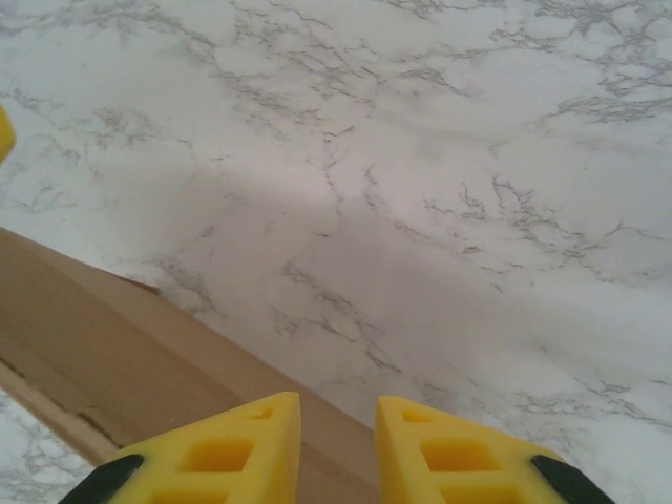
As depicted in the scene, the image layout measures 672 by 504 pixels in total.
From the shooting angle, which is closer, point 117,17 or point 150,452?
point 150,452

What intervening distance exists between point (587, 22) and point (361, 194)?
23.5 cm

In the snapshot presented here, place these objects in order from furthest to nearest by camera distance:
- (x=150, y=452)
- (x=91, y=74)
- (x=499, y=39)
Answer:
(x=91, y=74)
(x=499, y=39)
(x=150, y=452)

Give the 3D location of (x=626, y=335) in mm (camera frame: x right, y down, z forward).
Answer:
(197, 54, 278)

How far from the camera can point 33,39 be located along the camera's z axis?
0.484 m

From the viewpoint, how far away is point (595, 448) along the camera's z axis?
266mm

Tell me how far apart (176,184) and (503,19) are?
1.076ft

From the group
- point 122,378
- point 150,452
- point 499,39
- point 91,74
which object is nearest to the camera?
point 150,452

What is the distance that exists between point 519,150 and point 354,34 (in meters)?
0.189

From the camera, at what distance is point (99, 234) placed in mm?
394

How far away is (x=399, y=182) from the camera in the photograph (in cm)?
34.0

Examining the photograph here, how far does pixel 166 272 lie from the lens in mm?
368

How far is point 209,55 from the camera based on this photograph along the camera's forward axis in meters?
0.419

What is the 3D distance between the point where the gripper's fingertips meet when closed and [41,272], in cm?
15.8

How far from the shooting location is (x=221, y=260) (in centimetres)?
35.9

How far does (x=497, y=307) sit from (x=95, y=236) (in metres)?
0.366

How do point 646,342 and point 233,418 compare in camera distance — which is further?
point 646,342

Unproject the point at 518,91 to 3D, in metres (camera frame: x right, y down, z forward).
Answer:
(0.150, -0.135, 0.337)

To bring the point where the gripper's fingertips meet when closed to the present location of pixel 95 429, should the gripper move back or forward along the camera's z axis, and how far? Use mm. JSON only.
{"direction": "forward", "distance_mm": 28}

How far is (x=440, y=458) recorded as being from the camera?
0.234 feet

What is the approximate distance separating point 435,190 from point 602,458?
0.216 metres

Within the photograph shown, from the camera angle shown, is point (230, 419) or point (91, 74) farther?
point (91, 74)

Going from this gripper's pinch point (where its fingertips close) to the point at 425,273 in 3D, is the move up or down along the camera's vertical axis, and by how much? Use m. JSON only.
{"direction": "up", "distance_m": 0.022}

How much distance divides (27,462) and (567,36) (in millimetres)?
581

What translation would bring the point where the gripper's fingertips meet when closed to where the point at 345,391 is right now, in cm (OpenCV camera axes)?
(0.7, 6.6, 21.6)

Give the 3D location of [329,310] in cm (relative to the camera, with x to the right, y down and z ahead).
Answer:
(-0.5, 4.3, 32.7)

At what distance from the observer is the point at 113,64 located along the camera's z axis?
44.6cm
